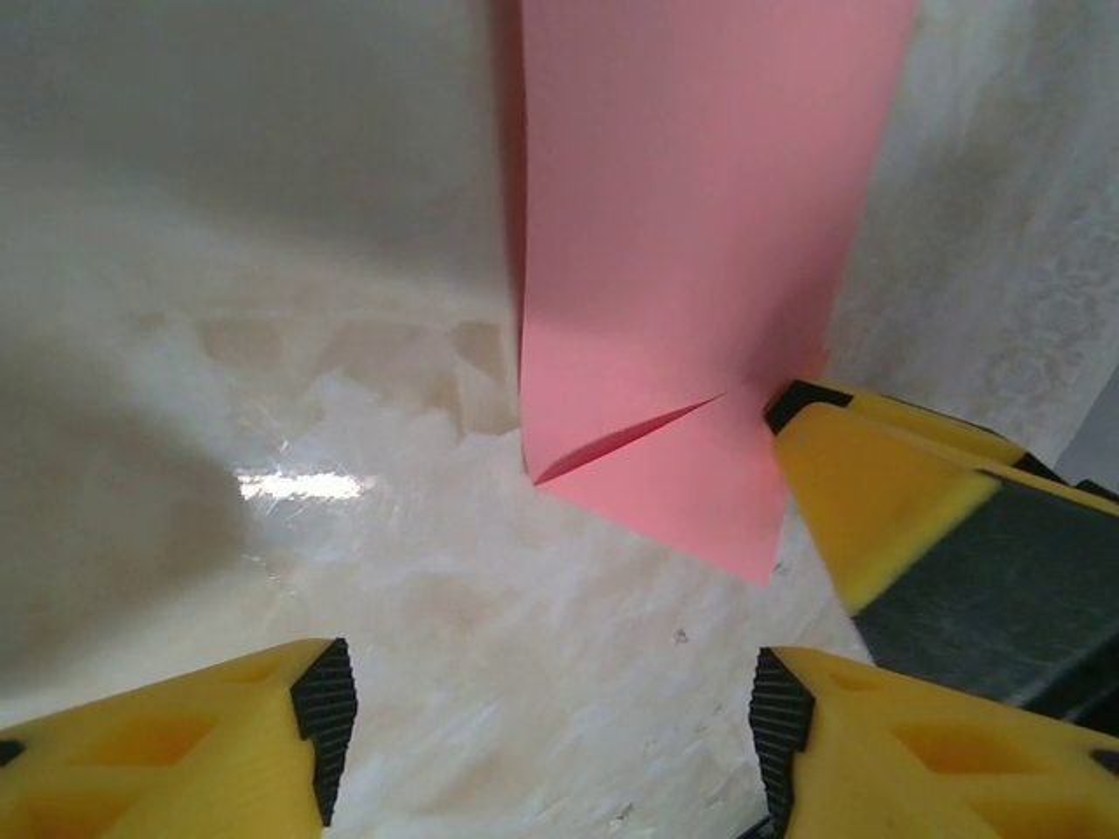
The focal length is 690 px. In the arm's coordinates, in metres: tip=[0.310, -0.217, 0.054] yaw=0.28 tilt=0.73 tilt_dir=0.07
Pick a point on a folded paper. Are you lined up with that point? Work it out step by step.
Folded paper: at (700, 263)
Spot straight below the gripper: (404, 528)
Error right in the image ≈ 0.071 m
Error up in the image ≈ 0.032 m
Image right, in the arm's axes = (cos(yaw), sin(yaw)) = (cos(0.28), sin(0.28)) = (0.961, 0.276)
Image up, in the arm's axes = (-sin(yaw), cos(yaw)) = (-0.276, 0.961)
Move = error right · image right + error up · image up = 0.071 · (0.961, 0.276) + 0.032 · (-0.276, 0.961) = (0.059, 0.050) m
Target = tip + move = (0.310, -0.217) + (0.059, 0.050) = (0.369, -0.167) m
Distance to move = √(0.059² + 0.050²) = 0.077 m
Lined up (within 0.02 m)? 0.077 ≥ 0.02, so no
